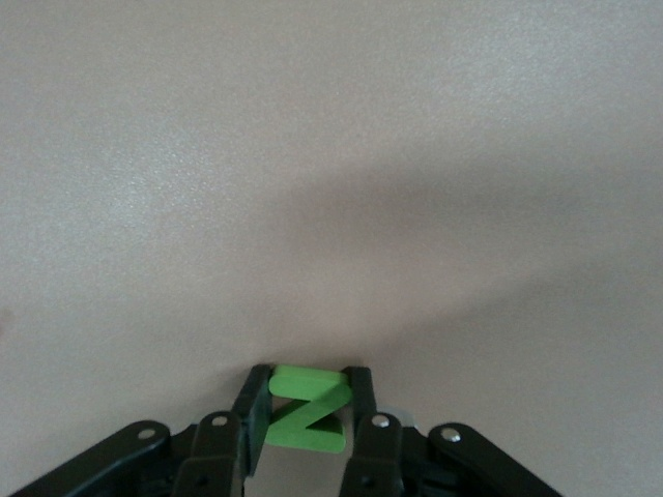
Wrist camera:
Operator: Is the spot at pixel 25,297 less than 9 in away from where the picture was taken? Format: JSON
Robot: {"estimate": true}
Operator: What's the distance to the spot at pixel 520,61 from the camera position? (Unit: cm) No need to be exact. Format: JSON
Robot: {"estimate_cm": 14}
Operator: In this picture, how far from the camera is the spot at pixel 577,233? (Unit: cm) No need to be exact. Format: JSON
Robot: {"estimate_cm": 15}
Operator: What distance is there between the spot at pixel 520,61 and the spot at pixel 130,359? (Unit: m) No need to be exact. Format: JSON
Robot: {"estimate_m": 0.18}
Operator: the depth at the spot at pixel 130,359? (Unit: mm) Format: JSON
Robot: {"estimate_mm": 157}
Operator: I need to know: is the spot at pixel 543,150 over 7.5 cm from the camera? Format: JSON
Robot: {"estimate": true}
